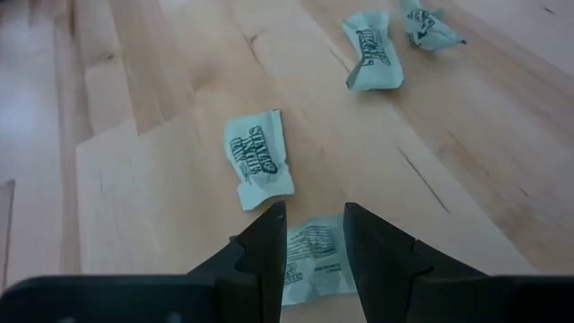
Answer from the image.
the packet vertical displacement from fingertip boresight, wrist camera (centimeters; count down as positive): +2.0
